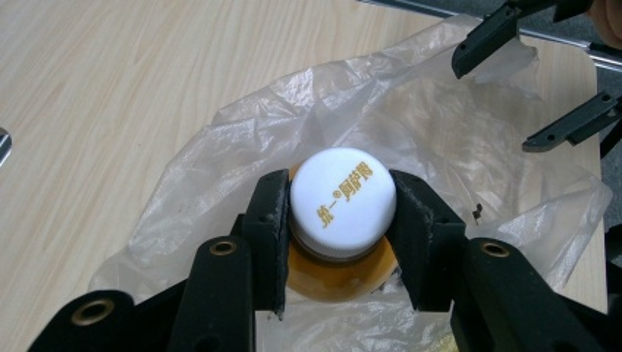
[request] How much extra depth does point (122, 134) have over point (368, 217)? Reply in plain English.
[reply] The additional distance from the camera to point (122, 134), beyond point (368, 217), is 188 mm.
[request] Between point (41, 143) and point (122, 134), how far is it? Reply in plain English.
[reply] The segment joining point (122, 134) and point (41, 143) has a length of 70 mm.
[request] Checking: how far is point (423, 298) from my camera right now? Reply in plain English.
[reply] Point (423, 298) has a depth from the camera of 78 mm.
[request] Report the point-to-point distance between point (91, 134) and point (0, 163). Reply in plain English.
[reply] The vector from point (91, 134) to point (0, 163) has a length of 76 mm.
[request] Could you tell me how far apart point (423, 298) and point (223, 88) really are? Reply in plain English.
[reply] As the crow flies, point (423, 298) to point (223, 88) is 266 mm.
[request] From the camera, how far is point (223, 88)? Reply in plain English.
[reply] The distance from the camera to point (223, 88) is 294 mm.
[request] At what distance from the camera does point (0, 163) appear? Reply in plain English.
[reply] The image puts point (0, 163) at a depth of 269 mm.
